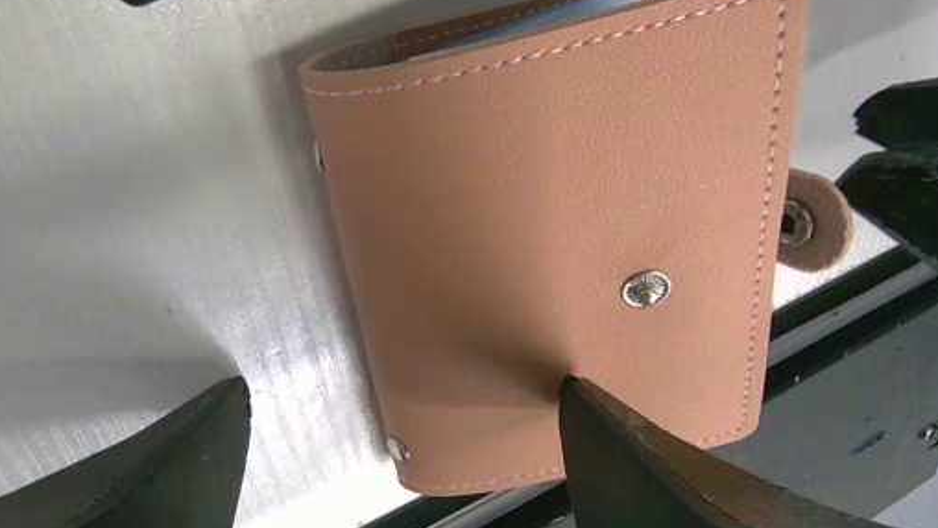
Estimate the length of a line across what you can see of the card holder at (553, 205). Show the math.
Real size ~ 8.1 cm
Opposite edges: (348, 277), (786, 183)
Apparent size = sqrt((786 - 348)**2 + (277 - 183)**2) = 448 px
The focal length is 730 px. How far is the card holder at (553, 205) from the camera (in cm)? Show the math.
Depth = focal length * real size / apparent size = 730 * 8.1 / 448 = 13.2 cm
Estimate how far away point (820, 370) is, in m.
0.262
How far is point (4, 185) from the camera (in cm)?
11.3
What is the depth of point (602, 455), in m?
0.117
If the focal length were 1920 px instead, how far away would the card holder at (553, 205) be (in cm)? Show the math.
Depth = focal length * real size / apparent size = 1920 * 8.1 / 448 = 34.7 cm
